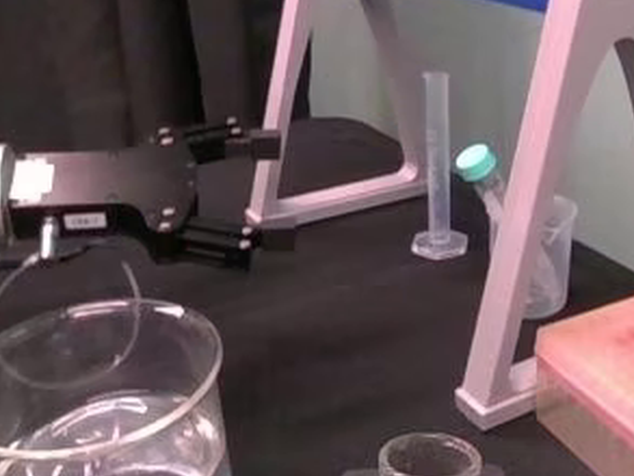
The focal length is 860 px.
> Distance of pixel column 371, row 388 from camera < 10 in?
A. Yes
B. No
B. No
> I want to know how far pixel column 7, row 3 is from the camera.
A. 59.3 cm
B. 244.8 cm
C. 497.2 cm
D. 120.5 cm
D. 120.5 cm
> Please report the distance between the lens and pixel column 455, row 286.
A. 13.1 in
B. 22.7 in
B. 22.7 in
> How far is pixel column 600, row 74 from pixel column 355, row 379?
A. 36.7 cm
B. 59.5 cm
B. 59.5 cm
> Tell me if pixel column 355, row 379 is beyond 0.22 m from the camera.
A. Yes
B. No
A. Yes
